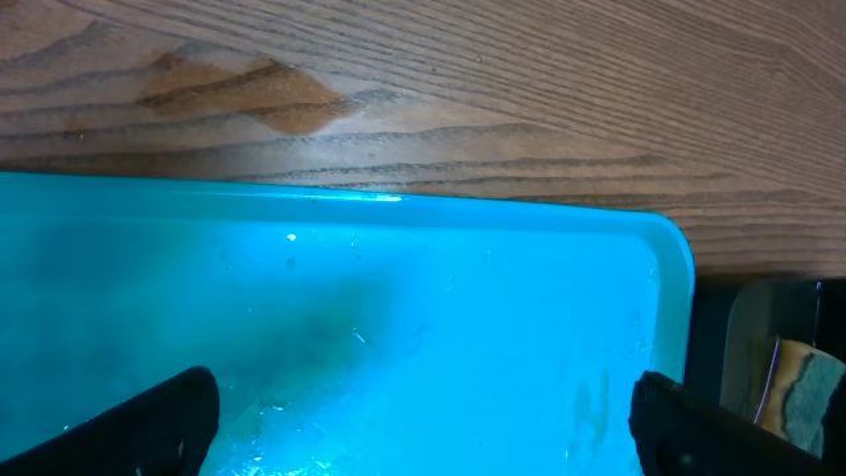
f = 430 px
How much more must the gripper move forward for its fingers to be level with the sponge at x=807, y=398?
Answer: About 167 mm, forward only.
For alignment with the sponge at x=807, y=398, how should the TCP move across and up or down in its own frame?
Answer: Move 290 mm right and 178 mm down.
